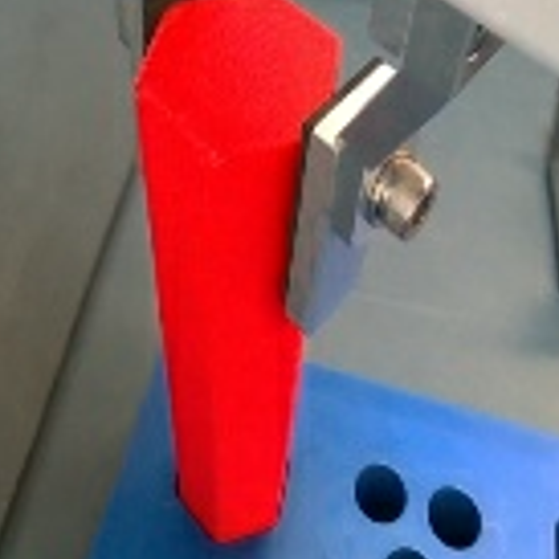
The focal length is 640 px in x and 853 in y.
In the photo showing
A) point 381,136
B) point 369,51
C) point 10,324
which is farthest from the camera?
point 369,51

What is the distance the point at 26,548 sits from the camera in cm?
26.5

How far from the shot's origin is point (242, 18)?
136mm

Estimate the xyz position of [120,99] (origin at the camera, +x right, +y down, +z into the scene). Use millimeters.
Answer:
(-99, -83, 394)

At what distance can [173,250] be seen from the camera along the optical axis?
141 mm

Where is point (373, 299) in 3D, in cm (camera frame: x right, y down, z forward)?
(4.9, 0.9, 35.3)

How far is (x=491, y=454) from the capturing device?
0.249 metres

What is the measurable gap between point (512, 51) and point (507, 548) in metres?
0.328

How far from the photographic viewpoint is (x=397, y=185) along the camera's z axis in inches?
4.45

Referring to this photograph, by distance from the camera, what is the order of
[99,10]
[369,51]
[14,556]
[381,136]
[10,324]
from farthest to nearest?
[369,51]
[99,10]
[10,324]
[14,556]
[381,136]

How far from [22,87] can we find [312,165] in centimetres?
26.8

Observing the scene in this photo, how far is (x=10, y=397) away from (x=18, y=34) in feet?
0.505

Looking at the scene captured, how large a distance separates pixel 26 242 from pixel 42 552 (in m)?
0.116

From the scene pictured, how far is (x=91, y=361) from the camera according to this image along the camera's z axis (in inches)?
12.63

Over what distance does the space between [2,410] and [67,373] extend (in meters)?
0.044

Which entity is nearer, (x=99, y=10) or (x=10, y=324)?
(x=10, y=324)

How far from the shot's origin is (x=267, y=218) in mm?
129

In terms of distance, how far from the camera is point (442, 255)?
374 mm

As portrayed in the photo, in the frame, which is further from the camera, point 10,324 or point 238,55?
point 10,324

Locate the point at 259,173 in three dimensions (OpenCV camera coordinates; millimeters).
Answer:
(-4, -15, 120)

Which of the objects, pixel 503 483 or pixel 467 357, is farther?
pixel 467 357

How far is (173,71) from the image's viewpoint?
12.6 cm

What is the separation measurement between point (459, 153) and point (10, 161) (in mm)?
270
